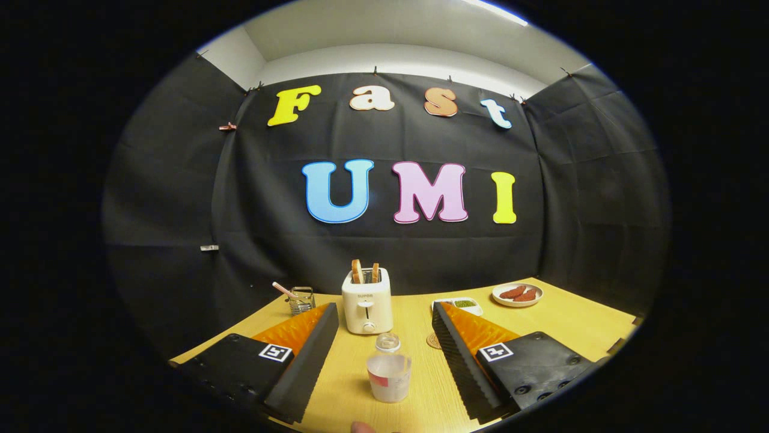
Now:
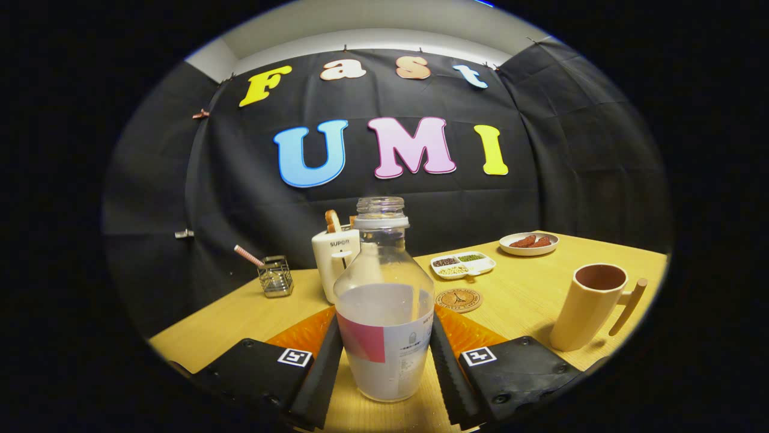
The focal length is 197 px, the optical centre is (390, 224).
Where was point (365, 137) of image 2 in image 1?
[388, 181]
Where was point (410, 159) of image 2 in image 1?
[427, 206]
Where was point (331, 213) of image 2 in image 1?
[356, 263]
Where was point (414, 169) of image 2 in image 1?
[430, 217]
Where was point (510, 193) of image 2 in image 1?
[514, 241]
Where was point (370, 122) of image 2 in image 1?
[394, 166]
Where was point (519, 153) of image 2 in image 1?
[530, 200]
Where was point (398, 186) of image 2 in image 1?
[413, 230]
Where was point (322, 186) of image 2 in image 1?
[345, 224]
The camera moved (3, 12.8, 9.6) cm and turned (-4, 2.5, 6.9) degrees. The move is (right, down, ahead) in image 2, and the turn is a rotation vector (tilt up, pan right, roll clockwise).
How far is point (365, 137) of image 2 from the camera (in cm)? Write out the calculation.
Same point in image 1: (388, 181)
Lens distortion: too large to triangulate
Depth by eye ~ 68.9 cm
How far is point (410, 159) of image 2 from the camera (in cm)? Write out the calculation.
Same point in image 1: (427, 206)
Lens distortion: too large to triangulate
Depth by eye ~ 72.5 cm
